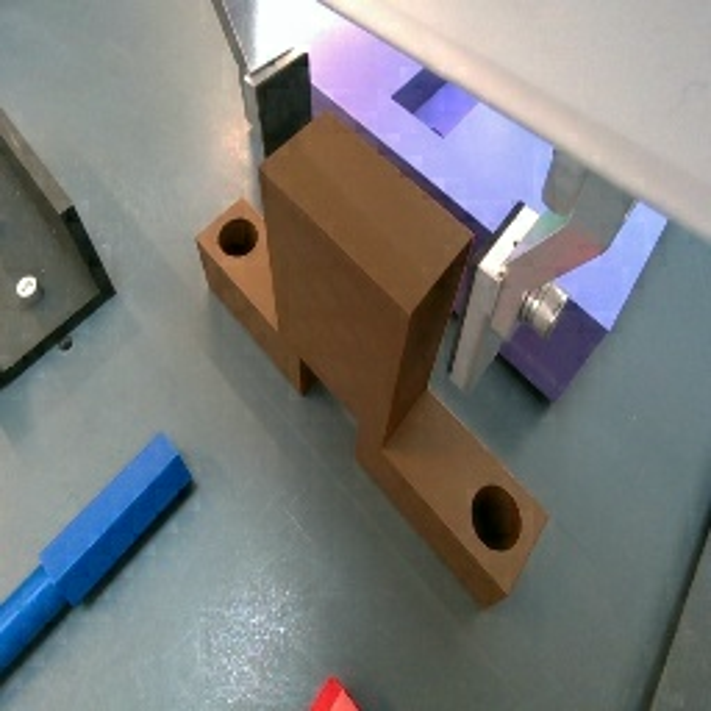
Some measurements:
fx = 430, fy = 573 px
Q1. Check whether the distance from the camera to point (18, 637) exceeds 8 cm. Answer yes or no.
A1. yes

